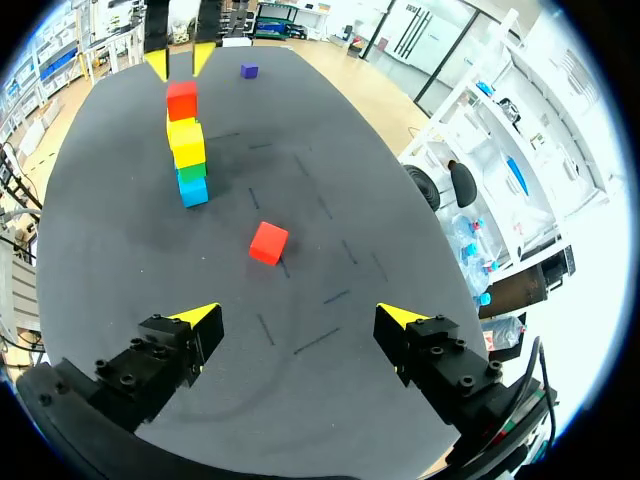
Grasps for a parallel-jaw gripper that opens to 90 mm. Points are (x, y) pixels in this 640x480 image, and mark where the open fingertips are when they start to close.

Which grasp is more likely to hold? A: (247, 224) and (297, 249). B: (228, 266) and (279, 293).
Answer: A

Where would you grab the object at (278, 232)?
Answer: [[245, 238], [289, 257]]

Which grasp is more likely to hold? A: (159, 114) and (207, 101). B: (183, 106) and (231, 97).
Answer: A

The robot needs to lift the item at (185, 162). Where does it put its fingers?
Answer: [[163, 152], [202, 100]]

